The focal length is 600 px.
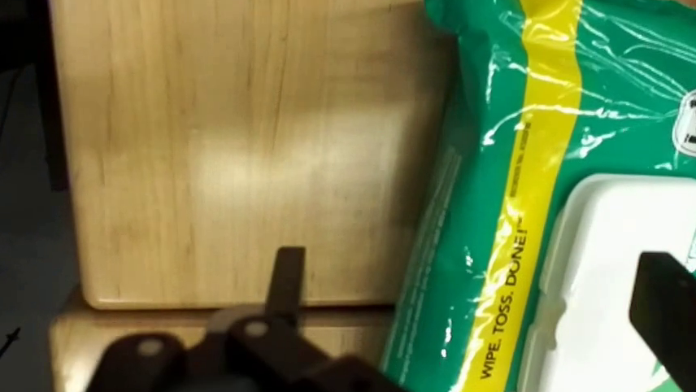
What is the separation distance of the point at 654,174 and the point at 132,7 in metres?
0.207

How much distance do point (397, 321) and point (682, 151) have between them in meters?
0.129

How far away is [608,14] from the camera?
0.679 ft

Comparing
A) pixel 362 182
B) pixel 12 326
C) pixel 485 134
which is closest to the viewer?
pixel 485 134

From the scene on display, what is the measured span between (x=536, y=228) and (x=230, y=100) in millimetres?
129

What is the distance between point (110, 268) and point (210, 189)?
56 mm

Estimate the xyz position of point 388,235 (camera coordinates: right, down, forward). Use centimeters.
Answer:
(1.8, 1.8, 26.6)

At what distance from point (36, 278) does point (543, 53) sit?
1.281 m

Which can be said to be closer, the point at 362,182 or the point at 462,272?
the point at 462,272

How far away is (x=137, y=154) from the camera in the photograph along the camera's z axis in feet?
0.803

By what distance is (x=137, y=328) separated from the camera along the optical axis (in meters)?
0.266

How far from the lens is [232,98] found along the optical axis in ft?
0.791

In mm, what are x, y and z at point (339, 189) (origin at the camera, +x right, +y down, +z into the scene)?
(-4, -3, 257)

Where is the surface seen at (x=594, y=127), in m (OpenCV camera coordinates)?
(0.088, -0.024, 0.211)

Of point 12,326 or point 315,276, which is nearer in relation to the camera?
point 315,276

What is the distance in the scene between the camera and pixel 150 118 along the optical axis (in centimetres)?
24.1

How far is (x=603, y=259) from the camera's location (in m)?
0.217

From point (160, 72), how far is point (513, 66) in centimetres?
13.3

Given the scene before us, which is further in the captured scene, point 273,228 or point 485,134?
point 273,228

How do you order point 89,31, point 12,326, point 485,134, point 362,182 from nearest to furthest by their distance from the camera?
point 485,134, point 89,31, point 362,182, point 12,326

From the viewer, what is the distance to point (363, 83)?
0.244m

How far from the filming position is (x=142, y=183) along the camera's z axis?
0.816 feet

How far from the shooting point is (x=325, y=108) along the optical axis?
0.807 ft
